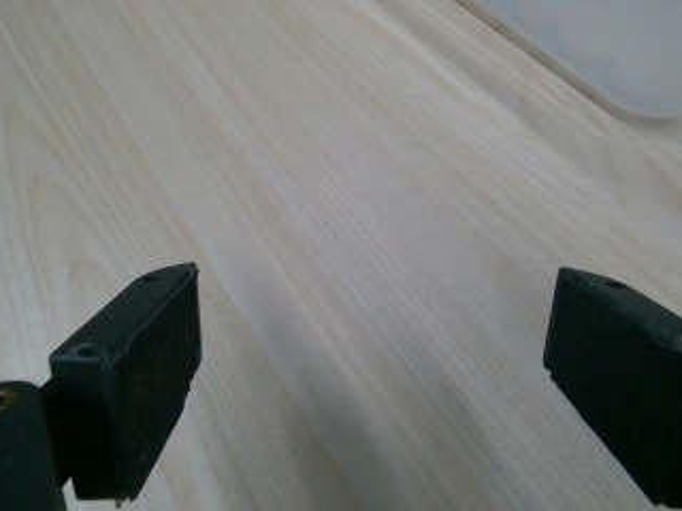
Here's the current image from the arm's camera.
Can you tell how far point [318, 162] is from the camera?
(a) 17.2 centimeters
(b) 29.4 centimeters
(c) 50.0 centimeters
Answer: (a) 17.2 centimeters
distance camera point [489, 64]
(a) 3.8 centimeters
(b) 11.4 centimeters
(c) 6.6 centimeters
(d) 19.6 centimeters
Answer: (d) 19.6 centimeters
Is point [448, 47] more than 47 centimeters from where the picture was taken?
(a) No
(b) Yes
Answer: (a) No
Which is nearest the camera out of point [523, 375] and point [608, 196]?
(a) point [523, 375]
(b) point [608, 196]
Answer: (a) point [523, 375]
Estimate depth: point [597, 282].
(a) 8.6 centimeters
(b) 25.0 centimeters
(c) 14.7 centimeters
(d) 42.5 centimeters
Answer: (a) 8.6 centimeters
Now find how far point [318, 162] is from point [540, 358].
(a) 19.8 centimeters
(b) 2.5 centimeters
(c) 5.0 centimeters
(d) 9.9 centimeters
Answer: (d) 9.9 centimeters
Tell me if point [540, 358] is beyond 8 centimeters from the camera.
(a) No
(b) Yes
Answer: (b) Yes
